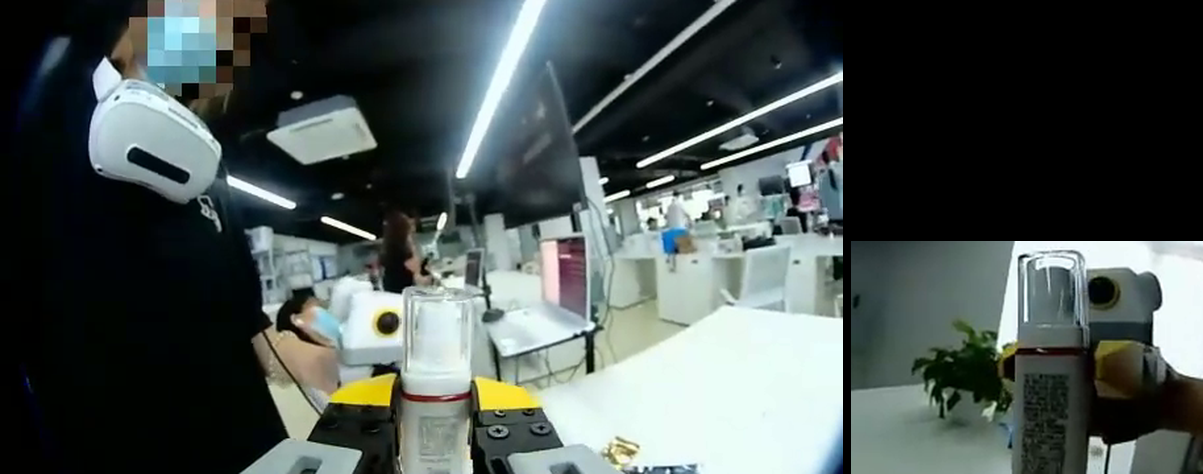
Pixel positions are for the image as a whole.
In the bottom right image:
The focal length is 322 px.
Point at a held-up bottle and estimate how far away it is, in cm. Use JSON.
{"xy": [1049, 414], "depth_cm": 12.2}
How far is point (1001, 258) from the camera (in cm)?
261.7
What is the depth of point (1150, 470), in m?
2.239
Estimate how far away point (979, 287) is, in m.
2.723
